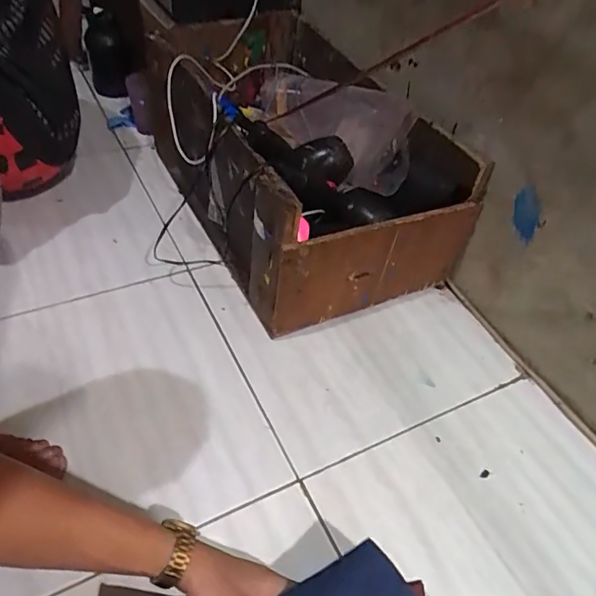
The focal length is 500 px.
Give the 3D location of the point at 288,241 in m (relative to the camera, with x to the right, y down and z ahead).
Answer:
(-0.012, -0.070, 0.621)

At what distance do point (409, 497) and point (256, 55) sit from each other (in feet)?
3.138

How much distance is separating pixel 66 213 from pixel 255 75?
1.548ft

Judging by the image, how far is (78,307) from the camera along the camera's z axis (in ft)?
2.478

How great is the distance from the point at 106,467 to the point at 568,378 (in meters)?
0.635

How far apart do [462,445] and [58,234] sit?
0.739 meters

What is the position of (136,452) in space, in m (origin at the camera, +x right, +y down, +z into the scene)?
(-0.199, 0.191, 0.602)

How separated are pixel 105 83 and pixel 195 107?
20.93 inches

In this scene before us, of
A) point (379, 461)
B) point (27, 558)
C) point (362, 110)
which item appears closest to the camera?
point (27, 558)

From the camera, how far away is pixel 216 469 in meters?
0.593

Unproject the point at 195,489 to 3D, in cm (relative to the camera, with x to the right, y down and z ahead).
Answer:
(-12.0, 22.3, 56.9)

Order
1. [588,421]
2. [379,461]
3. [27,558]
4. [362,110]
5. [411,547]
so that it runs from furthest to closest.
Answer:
[362,110]
[588,421]
[379,461]
[411,547]
[27,558]

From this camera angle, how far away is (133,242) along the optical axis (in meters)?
0.860

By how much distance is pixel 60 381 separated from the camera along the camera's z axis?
0.673m

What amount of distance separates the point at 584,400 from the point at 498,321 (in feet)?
0.565

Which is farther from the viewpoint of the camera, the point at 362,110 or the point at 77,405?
the point at 362,110

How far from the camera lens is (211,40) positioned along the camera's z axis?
38.38 inches

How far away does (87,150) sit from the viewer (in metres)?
1.067

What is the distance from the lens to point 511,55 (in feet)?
2.029

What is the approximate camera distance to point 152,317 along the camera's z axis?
0.758 meters

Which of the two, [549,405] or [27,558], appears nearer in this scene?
[27,558]

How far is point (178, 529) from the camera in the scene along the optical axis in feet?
1.480

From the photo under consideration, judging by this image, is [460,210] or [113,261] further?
[113,261]
